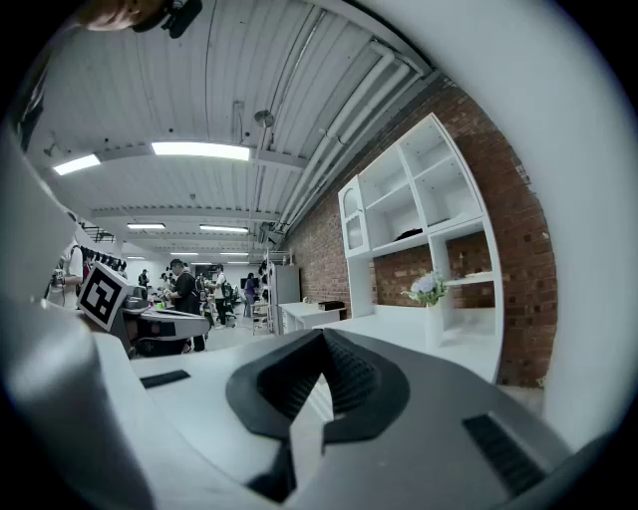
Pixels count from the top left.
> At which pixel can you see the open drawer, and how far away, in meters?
I can't see the open drawer here.
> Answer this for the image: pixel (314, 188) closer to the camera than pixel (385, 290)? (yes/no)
No.
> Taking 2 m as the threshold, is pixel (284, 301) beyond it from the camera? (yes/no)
Yes.
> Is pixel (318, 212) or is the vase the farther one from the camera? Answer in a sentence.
When pixel (318, 212) and the vase are compared by camera distance, the farther is pixel (318, 212).
